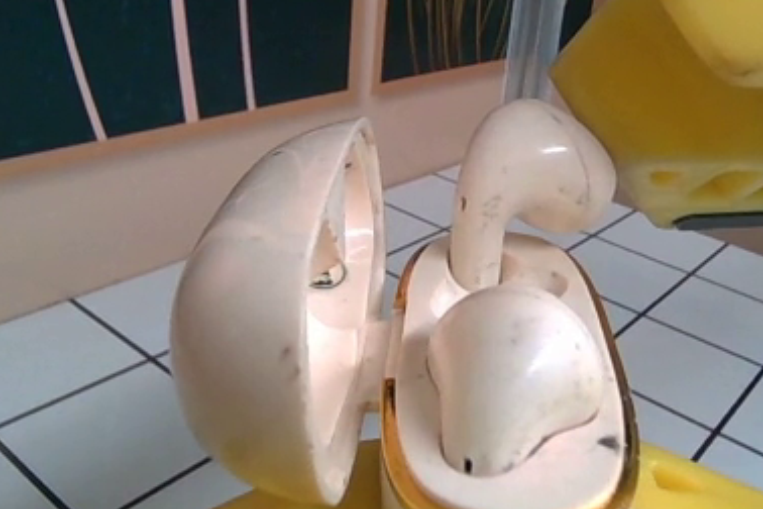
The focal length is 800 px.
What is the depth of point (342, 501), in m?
0.074
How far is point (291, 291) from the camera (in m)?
0.067
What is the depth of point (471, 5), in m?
0.829
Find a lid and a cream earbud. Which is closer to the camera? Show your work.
Lid: pixel (273, 336), depth ≈ 6.6 cm
Cream earbud: pixel (533, 166), depth ≈ 8.8 cm
Comparison: 6.6 < 8.8
Answer: lid
